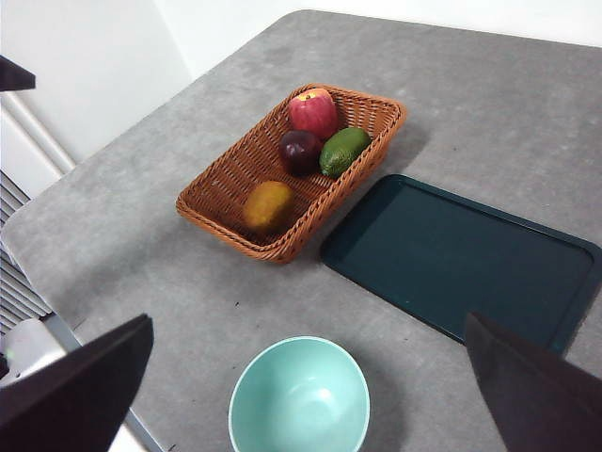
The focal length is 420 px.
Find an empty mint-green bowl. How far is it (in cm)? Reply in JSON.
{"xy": [299, 395], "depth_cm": 40.6}
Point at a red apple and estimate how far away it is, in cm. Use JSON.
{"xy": [313, 112], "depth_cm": 58.2}
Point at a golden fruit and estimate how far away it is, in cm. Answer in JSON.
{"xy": [268, 206], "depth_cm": 51.0}
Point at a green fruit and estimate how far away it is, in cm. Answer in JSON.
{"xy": [342, 149], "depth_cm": 53.6}
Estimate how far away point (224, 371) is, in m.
0.45
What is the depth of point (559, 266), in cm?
42.5
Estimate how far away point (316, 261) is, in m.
0.51
